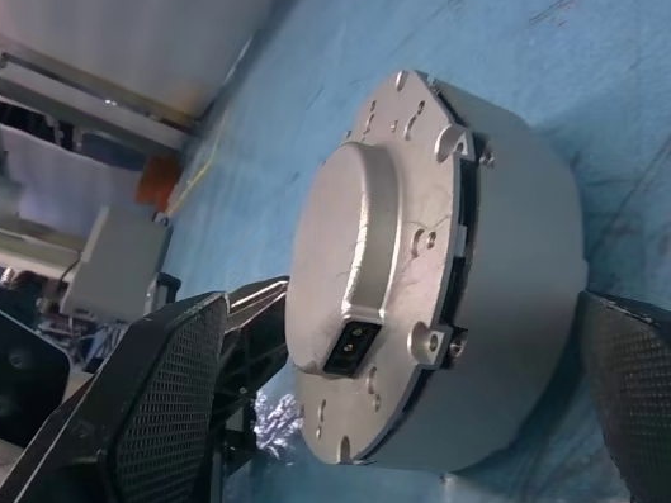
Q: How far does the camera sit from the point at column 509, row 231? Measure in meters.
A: 0.088
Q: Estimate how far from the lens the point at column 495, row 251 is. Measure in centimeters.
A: 8.6
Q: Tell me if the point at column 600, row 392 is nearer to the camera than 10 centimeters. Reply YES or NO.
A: YES.
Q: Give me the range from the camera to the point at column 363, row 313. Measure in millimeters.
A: 96
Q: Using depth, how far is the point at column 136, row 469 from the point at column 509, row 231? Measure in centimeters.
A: 6.8
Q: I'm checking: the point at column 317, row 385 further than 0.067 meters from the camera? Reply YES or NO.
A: YES.
